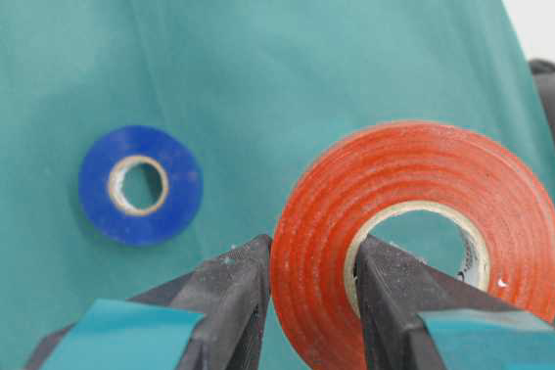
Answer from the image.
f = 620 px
(1) From this photo, how wide is the blue roll located at (127, 147)? Reply in plain English.
Solution: About 8.1 centimeters, judging by the image.
(2) Distance between the red tape located at (438, 165) and the blue roll located at (127, 147) please
Reply in plain English.
Solution: Around 29.8 centimeters.
(3) Who is nearer to the camera, the red tape or the blue roll located at (127, 147)? Reply in plain English.
Solution: The red tape.
